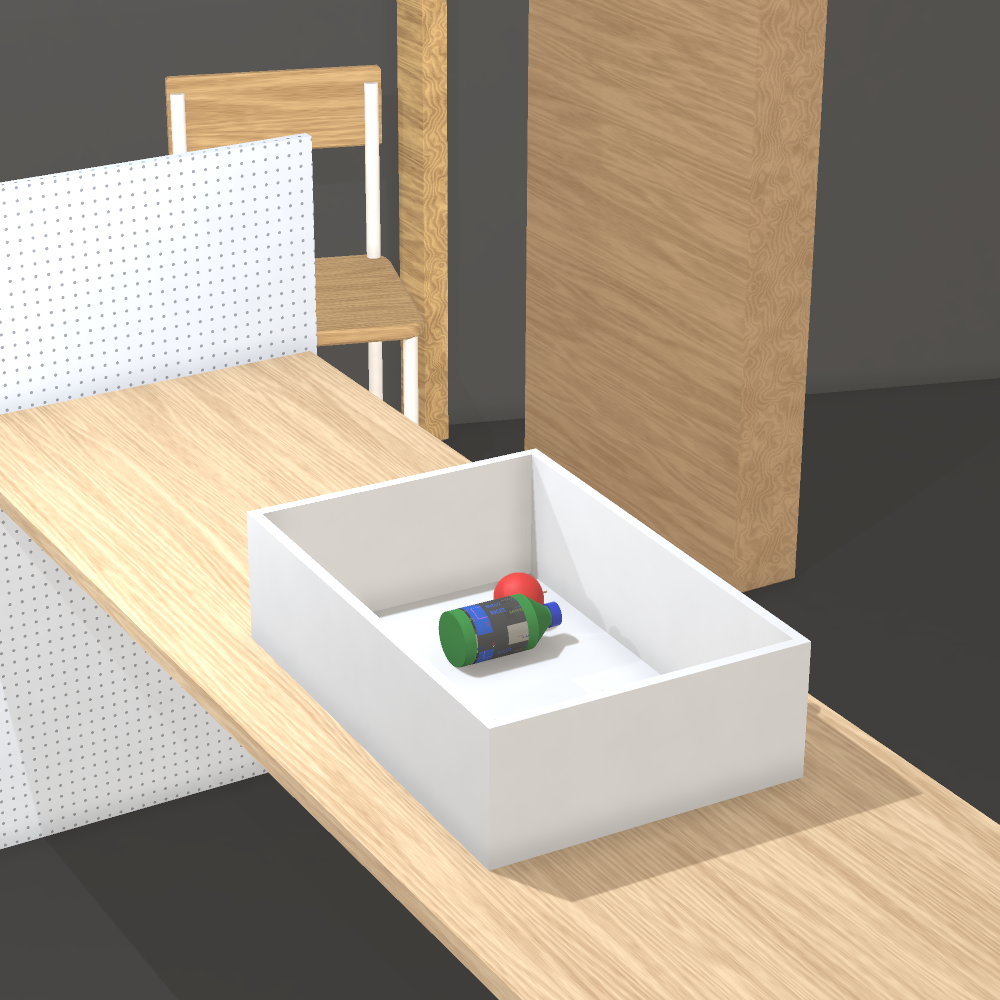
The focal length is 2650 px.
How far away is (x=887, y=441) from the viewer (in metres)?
5.650

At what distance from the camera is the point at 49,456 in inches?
147.33

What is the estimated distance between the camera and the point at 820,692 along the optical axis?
463.6 centimetres

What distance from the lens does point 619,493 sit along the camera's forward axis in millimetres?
5248

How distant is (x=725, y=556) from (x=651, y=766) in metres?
2.159

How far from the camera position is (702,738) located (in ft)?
9.341

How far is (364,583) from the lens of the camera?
129.07 inches

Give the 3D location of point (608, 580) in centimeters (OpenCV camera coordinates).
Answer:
(13.2, 9.8, 322.2)

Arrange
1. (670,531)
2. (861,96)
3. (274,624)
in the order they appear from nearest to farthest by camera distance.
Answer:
1. (274,624)
2. (670,531)
3. (861,96)

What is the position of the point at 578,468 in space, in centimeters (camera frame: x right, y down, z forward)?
(15.9, -6.4, 536.8)

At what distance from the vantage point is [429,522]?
10.804ft

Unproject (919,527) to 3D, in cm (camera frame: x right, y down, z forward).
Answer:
(83.4, 5.5, 525.7)

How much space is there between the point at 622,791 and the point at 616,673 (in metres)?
0.354

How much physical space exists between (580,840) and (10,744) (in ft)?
5.036

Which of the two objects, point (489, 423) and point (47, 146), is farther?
point (489, 423)

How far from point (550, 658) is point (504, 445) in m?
2.450

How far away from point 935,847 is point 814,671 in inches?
74.71

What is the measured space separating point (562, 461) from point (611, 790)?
8.652ft

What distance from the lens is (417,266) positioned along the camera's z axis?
5.478 metres

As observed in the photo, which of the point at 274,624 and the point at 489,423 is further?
the point at 489,423

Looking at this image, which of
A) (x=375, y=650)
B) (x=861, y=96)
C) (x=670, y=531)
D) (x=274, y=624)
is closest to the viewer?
(x=375, y=650)

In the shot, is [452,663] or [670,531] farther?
[670,531]

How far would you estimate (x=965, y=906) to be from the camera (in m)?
2.709
